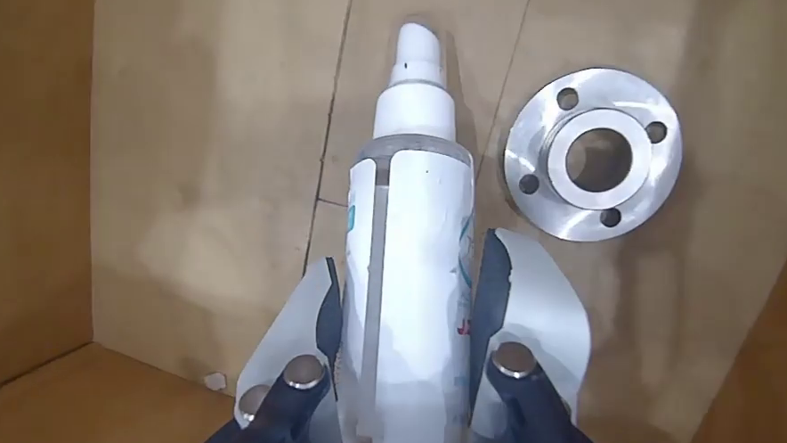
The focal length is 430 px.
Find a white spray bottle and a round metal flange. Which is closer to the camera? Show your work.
White spray bottle: at (404, 357), depth ≈ 10.7 cm
Round metal flange: at (602, 200), depth ≈ 13.9 cm
Comparison: 10.7 < 13.9
Answer: white spray bottle
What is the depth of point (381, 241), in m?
0.107
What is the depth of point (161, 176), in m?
0.193
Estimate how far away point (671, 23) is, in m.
0.131
